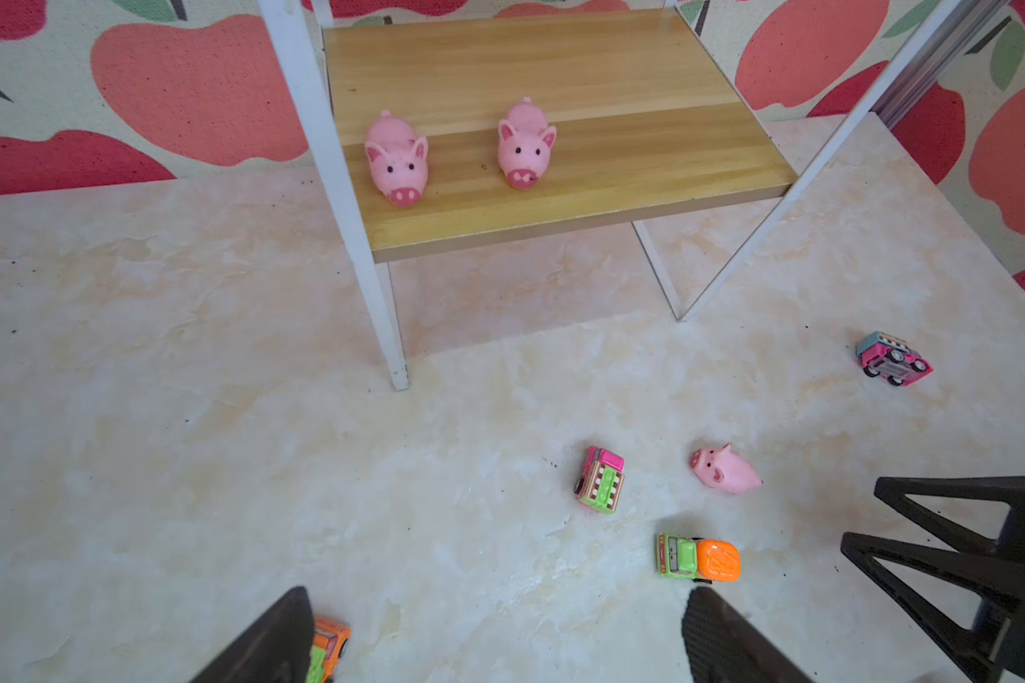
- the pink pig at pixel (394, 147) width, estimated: 30 mm
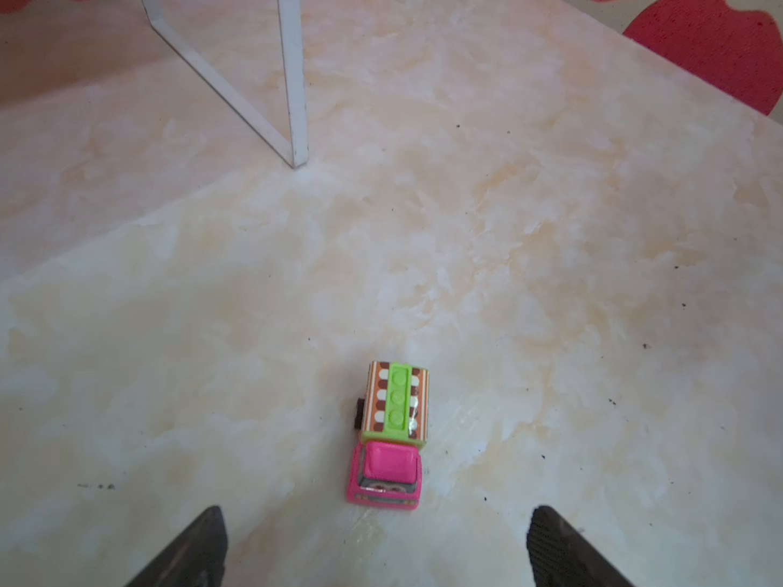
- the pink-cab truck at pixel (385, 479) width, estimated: 26 mm
